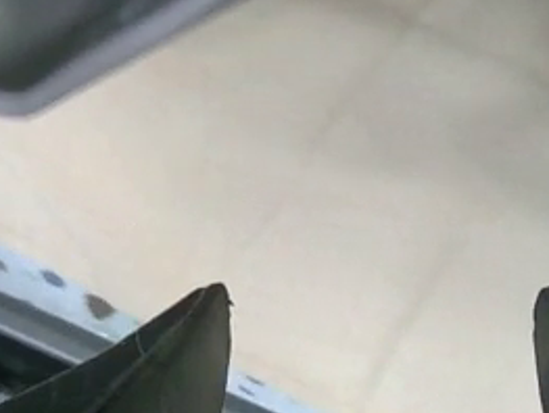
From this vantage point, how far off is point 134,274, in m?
Roughly 0.337 m.
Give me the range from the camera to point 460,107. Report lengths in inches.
Roughly 7.0 in.
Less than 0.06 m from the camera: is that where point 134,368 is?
no
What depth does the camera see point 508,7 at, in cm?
I'd say 15.1 cm.
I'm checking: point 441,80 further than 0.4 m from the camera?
no
